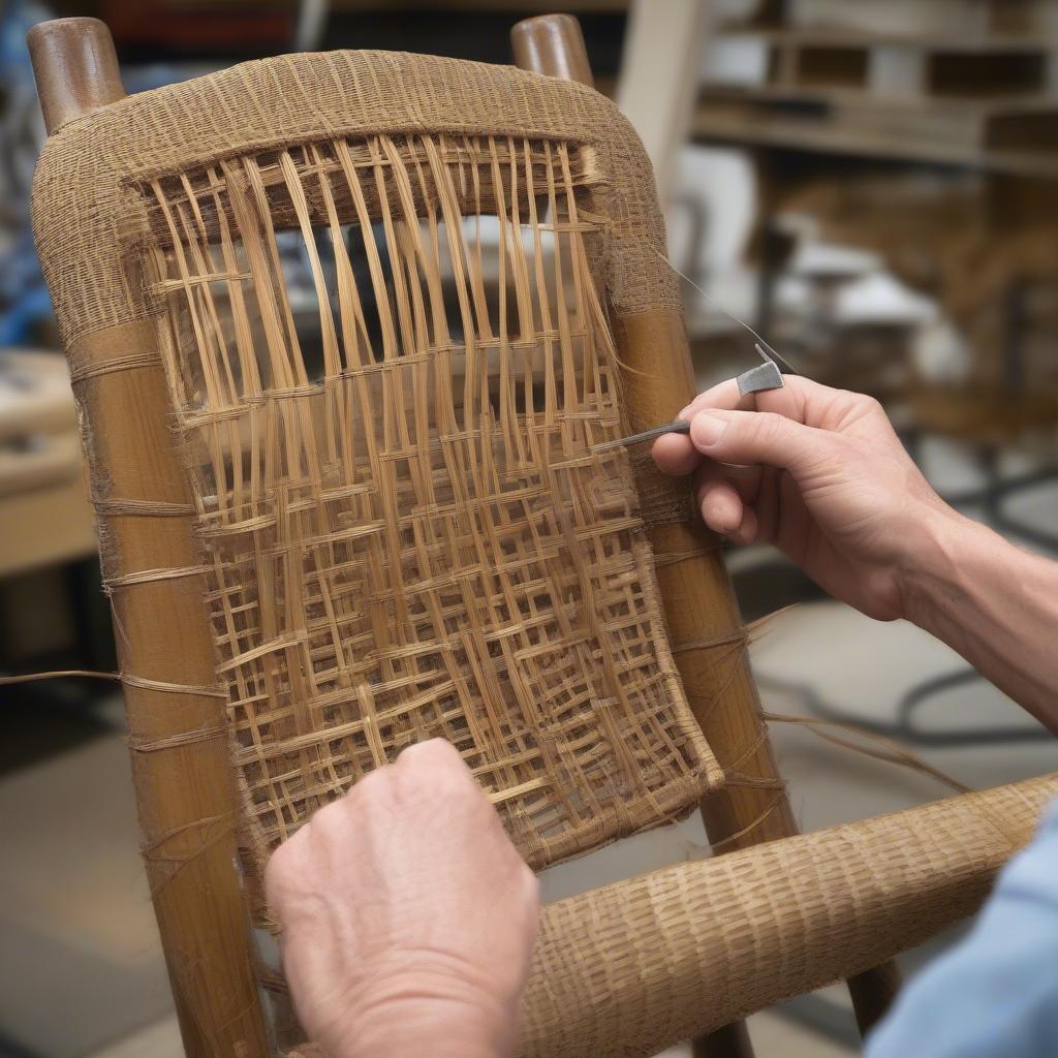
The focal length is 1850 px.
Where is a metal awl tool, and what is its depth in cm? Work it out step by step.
Location: (746, 387)
Opposite edges: (593, 450), (786, 360)
Size in the image = √((786 - 593)² + (450 - 360)²) = 213 px
Physical size ≈ 11.0 cm
Distance from the camera = focal length · physical size / size in the image = 1850 · 11.0 / 213 = 95.5 cm
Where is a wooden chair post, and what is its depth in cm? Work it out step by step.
Location: (697, 585)
Opposite edges: (549, 14), (861, 1022)
Size in the image = √((861 - 549)² + (1022 - 14)²) = 1055 px
Physical size ≈ 55.3 cm
Distance from the camera = focal length · physical size / size in the image = 1850 · 55.3 / 1055 = 97.0 cm
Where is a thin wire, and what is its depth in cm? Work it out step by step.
Location: (719, 307)
Opposite edges: (654, 251), (784, 361)
Size in the image = √((784 - 654)² + (361 - 251)²) = 170 px
Physical size ≈ 8.9 cm
Distance from the camera = focal length · physical size / size in the image = 1850 · 8.9 / 170 = 96.9 cm
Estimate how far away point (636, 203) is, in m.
0.960
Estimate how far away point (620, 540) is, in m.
0.959
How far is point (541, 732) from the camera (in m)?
0.917
